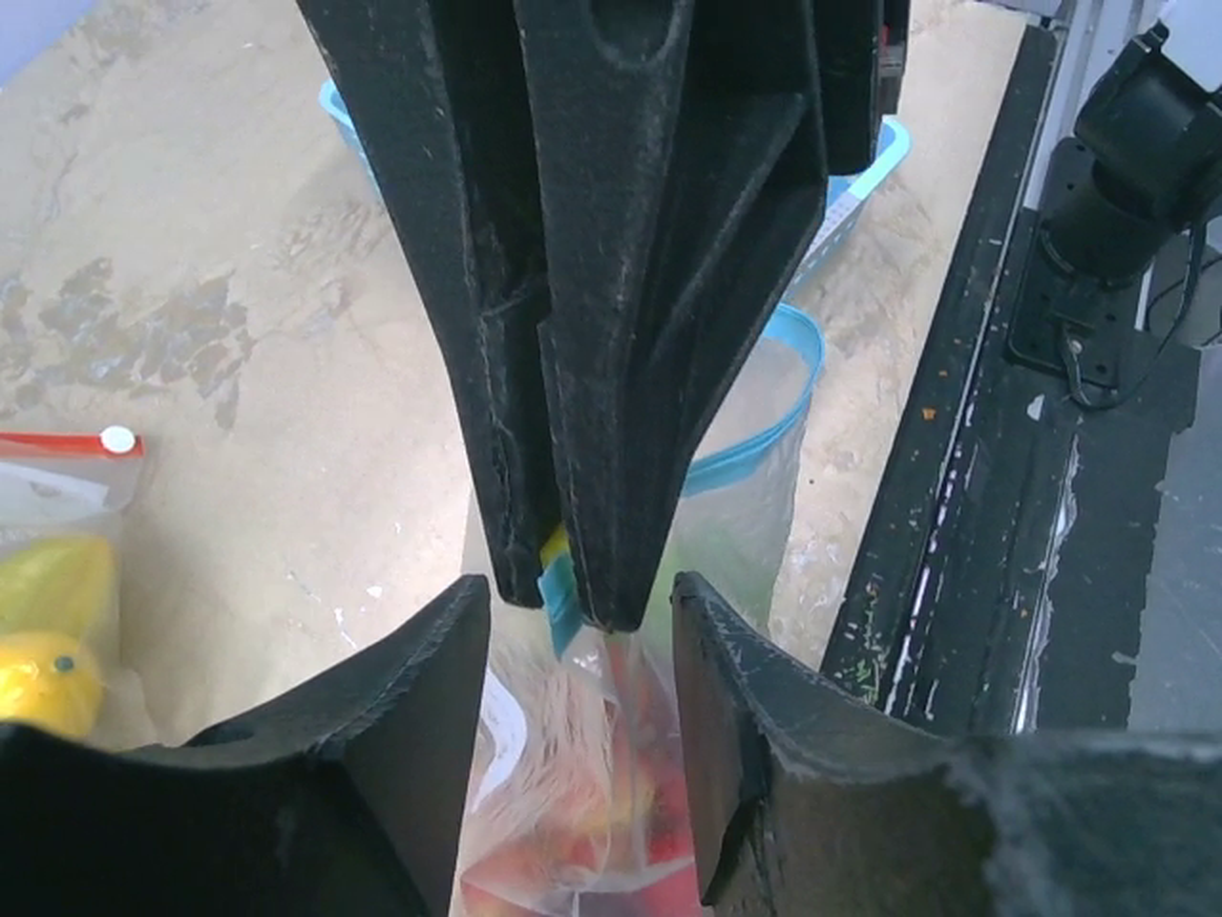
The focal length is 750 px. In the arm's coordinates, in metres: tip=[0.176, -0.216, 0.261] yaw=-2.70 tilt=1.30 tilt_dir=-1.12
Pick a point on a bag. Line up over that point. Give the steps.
Bag: pixel (65, 486)
Spot straight below the gripper: (579, 590)
Gap right in the image ≈ -0.272 m
Gap up in the image ≈ 0.114 m
Image right, in the arm's axes = (cos(yaw), sin(yaw)) = (cos(-2.70), sin(-2.70)) = (-0.904, -0.427)
Image up, in the arm's axes = (-sin(yaw), cos(yaw)) = (0.427, -0.904)
Move = gap right · image right + gap up · image up = -0.272 · (-0.904, -0.427) + 0.114 · (0.427, -0.904) = (0.295, 0.013) m
Goal = tip + move = (0.176, -0.216) + (0.295, 0.013) = (0.471, -0.203) m
Distance to move = √(0.295² + 0.013²) = 0.295 m
Lined up before the move (within 0.02 m)? 0.295 ≥ 0.02, so no
